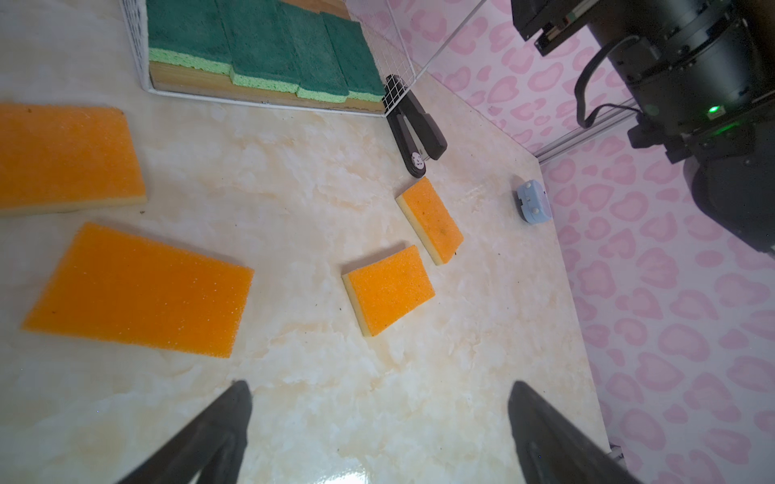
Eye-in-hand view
Question: Imagine walking toward the camera from a point far beyond both objects along its line of sight. Which would you reach first, the orange sponge seen at (130, 289) or the black stapler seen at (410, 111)?
Answer: the black stapler

Question: If the image is given a quarter turn clockwise, would the orange sponge seen at (130, 289) end up below or above the green sponge seen at (348, 41)?
Answer: above

Question: Is the black stapler inside a full-height crop that spans from the image's left edge to the gripper?
Answer: no

Question: With a depth crop keeping only points closer than some threshold, which of the orange sponge seen at (130, 289) or the green sponge seen at (348, 41) could be kept while the other is removed?
Answer: the orange sponge

Question: Which horizontal direction in the image must a gripper holding the black stapler go to deliver it to the orange sponge seen at (130, 289), left or right?
Answer: left

